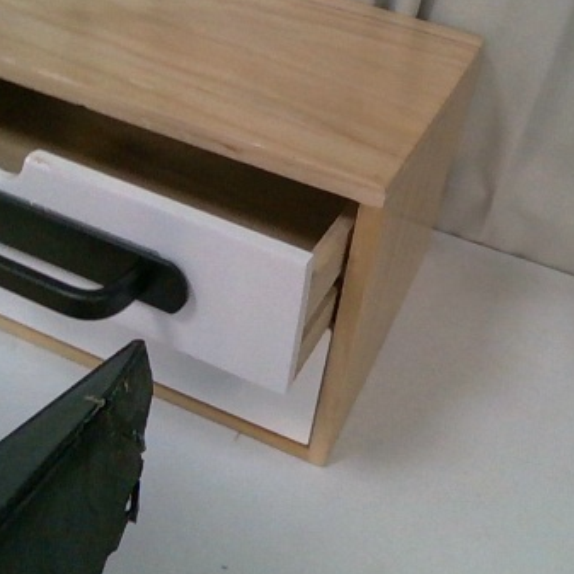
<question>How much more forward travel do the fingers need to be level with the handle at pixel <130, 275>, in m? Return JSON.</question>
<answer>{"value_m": 0.162}</answer>
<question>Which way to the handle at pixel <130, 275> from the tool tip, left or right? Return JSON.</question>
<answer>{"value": "left"}</answer>
